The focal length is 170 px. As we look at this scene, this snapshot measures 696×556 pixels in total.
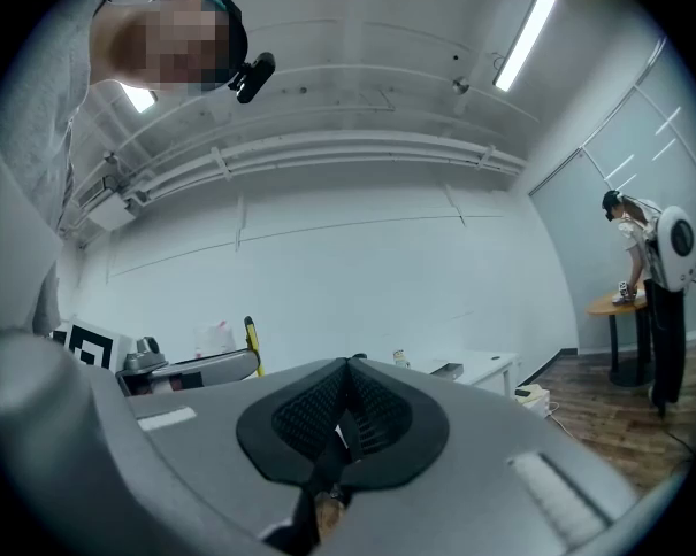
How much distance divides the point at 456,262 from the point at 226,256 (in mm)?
2290

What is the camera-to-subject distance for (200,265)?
1431 mm

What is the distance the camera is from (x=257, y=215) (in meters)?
1.669

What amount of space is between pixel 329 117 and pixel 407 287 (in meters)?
1.939

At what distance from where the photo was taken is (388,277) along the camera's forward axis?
152.6cm

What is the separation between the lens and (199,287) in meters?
1.373

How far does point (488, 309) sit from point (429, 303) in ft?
2.347

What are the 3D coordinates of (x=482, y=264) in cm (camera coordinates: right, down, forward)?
(148.3, -13.7, 164.5)

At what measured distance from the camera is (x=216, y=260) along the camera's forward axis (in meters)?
1.460

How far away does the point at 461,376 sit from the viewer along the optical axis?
2.752ft

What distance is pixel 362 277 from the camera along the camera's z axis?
1.509m

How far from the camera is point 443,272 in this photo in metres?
1.579

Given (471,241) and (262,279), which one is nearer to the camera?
(262,279)

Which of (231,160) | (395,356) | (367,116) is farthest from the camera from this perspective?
(367,116)

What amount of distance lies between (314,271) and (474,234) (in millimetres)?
1840

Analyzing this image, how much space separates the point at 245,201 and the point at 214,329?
4.558ft

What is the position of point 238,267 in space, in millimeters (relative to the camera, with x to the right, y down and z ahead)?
(-1008, -96, 1456)

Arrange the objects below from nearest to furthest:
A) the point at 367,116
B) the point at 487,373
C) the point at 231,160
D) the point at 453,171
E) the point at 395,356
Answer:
1. the point at 487,373
2. the point at 395,356
3. the point at 231,160
4. the point at 367,116
5. the point at 453,171

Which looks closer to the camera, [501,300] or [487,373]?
[487,373]

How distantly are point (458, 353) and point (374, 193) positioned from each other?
1.827 metres

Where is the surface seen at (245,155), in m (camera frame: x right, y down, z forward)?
(-0.973, -1.156, 1.301)

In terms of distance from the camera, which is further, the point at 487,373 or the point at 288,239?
the point at 288,239

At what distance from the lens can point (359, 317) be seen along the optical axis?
141.0 centimetres
